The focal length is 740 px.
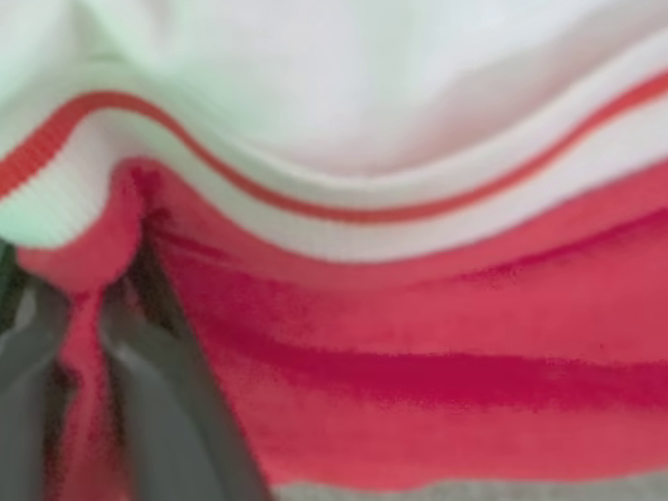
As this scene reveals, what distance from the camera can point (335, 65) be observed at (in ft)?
0.257

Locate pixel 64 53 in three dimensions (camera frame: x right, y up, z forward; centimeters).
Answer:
(-2.4, 1.8, 6.5)

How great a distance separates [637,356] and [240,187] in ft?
0.203

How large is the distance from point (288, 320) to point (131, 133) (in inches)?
1.26

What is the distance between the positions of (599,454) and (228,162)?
7.0 centimetres

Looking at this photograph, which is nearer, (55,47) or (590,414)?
(55,47)

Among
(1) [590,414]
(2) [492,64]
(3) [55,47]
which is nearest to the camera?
(3) [55,47]

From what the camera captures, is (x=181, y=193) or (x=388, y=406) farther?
(x=388, y=406)

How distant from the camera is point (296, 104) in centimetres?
7.8

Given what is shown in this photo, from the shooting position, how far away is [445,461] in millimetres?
108

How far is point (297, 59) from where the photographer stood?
2.99 inches

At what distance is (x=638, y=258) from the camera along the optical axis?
0.106 meters

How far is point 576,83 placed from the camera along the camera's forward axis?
0.093 m

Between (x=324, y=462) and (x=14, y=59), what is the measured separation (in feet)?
0.210

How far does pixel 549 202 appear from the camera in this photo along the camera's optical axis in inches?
3.77

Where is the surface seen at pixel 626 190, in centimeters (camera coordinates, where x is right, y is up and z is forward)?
(3.3, 0.8, 10.1)

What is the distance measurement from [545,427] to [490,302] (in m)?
0.021

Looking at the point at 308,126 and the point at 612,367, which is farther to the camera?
the point at 612,367

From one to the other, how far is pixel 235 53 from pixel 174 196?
0.66 inches

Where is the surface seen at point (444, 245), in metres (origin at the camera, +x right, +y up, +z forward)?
(0.011, 0.001, 0.091)

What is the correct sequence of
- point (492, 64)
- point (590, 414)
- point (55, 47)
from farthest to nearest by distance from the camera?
point (590, 414) → point (492, 64) → point (55, 47)

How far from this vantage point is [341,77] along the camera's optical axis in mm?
79

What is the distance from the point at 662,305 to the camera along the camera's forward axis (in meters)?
0.112
